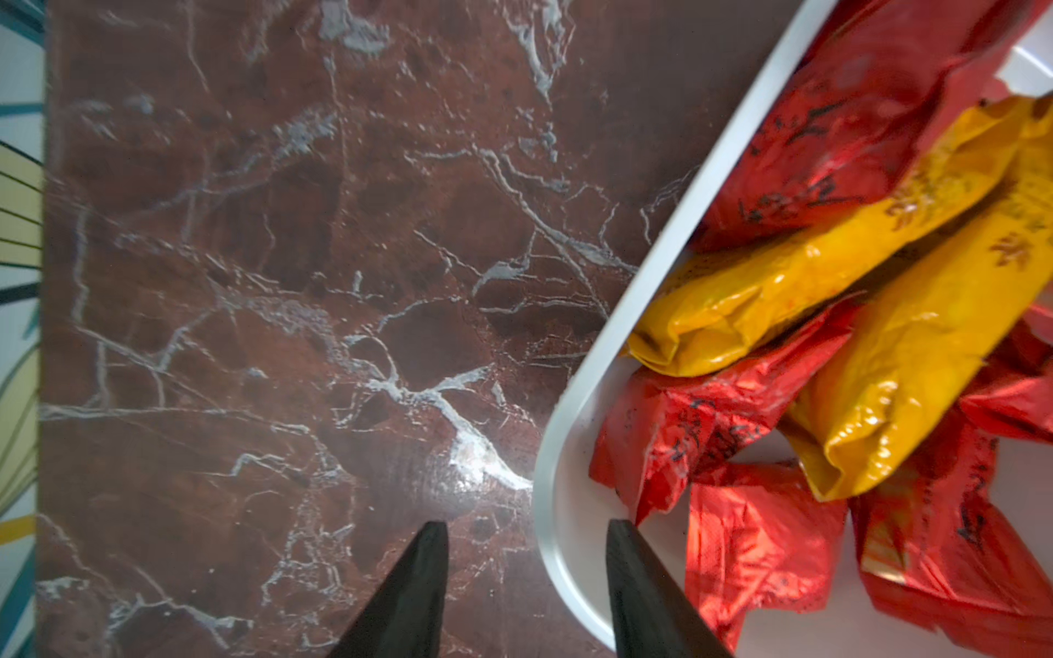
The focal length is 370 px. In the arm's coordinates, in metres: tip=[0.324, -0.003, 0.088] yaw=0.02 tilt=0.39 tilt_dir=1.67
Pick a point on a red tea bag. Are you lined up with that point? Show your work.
Red tea bag: at (762, 531)
Where the gripper would land: (526, 516)
Error right in the image ≈ 0.066 m
Error up in the image ≈ -0.004 m
Image right, in the arm's axes = (cos(yaw), sin(yaw)) = (cos(0.02), sin(0.02)) = (1.000, 0.020)
Image up, in the arm's axes = (-sin(yaw), cos(yaw)) = (-0.020, 1.000)
Move = error right · image right + error up · image up = 0.066 · (1.000, 0.020) + (-0.004) · (-0.020, 1.000) = (0.066, -0.003) m
New position = tip + move = (0.324, -0.003) + (0.066, -0.003) = (0.390, -0.006) m
Distance to move = √(0.066² + (-0.003)²) = 0.066 m
Lined up (within 0.02 m)? 0.066 ≥ 0.02, so no
